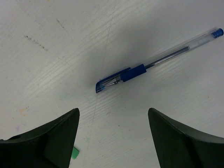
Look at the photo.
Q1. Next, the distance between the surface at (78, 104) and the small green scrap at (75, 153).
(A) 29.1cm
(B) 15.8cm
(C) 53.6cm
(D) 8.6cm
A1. D

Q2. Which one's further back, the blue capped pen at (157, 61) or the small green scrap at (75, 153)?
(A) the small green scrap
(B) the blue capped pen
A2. A

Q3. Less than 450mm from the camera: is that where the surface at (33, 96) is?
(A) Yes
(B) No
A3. A

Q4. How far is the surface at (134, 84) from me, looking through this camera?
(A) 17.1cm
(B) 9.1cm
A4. A

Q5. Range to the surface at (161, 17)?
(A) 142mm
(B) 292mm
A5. A

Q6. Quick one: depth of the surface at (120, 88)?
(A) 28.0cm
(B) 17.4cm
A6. B

